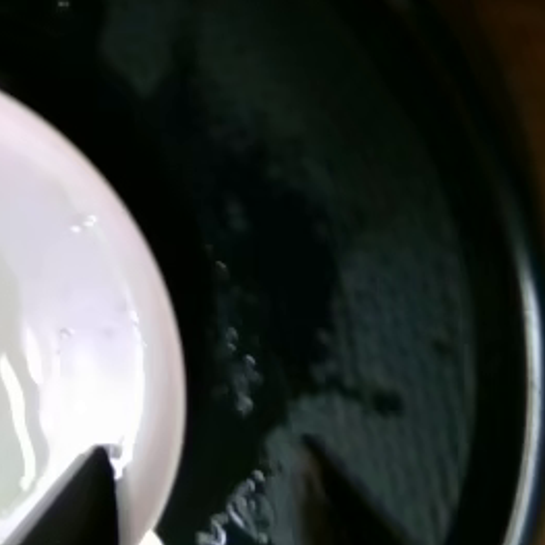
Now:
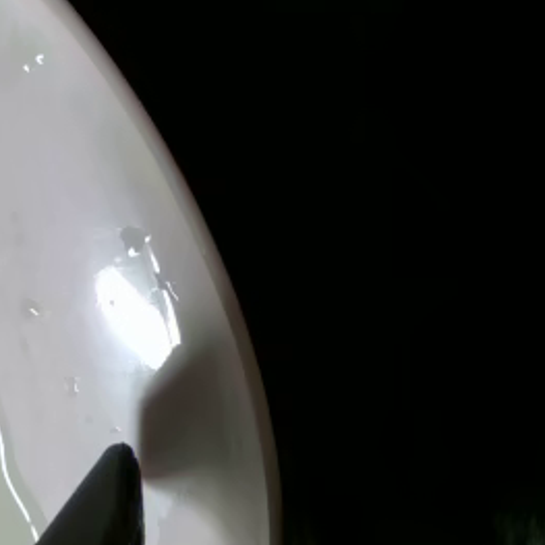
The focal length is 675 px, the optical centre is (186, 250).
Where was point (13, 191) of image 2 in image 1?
[32, 271]
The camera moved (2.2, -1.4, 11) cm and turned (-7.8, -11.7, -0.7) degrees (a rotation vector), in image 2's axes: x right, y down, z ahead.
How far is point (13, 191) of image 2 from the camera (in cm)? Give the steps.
Match in image 1: (32, 271)
Lens distortion: small
Without the rotation = (32, 271) rotated by (7.8, 11.7, 0.7) degrees = (173, 178)
Parallax in x = 173 - 13 = 160 px
Pixels from centre = 173 - 186 = -13 px
Depth = (focal length * move right - pixels from centre * move ahead) / parallax = (675 * 2.2 - (-13) * 11) / 160 = (1485 - (-143)) / 160 = 1628 / 160 = 10.2 cm
